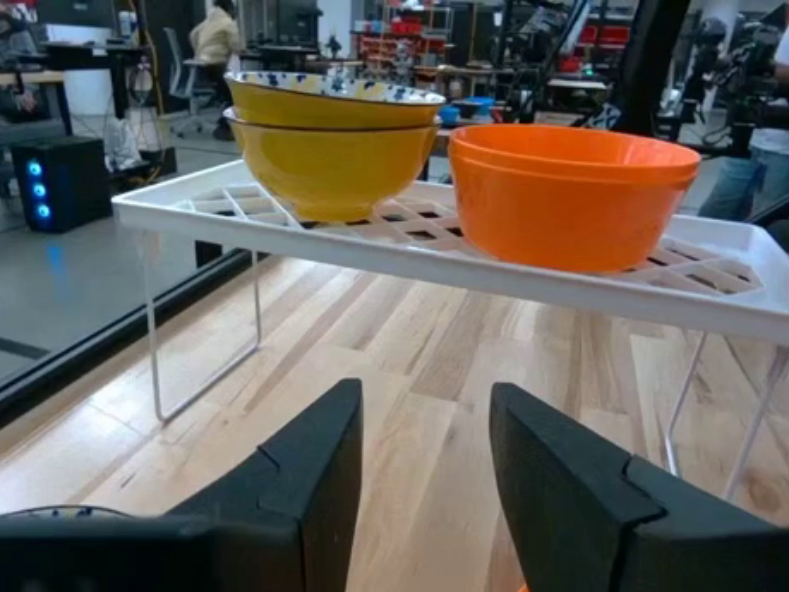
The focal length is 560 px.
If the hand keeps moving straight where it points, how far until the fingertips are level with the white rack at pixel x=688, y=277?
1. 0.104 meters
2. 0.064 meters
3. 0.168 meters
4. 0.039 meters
3

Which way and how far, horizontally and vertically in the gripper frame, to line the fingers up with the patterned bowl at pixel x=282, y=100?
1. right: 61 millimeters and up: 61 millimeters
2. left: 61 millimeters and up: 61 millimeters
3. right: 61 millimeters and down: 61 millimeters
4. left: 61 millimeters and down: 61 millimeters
2

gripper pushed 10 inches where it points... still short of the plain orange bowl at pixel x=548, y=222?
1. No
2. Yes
1

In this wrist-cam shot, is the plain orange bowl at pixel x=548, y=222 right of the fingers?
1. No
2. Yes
2

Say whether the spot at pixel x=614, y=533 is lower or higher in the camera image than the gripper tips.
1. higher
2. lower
2

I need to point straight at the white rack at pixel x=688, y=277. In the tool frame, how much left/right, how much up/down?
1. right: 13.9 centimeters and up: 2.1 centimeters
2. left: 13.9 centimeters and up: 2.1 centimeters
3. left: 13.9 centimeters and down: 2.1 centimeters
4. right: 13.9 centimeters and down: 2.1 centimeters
4

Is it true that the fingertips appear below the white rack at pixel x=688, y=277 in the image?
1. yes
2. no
1

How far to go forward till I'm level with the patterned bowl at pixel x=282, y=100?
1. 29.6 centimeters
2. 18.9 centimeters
2

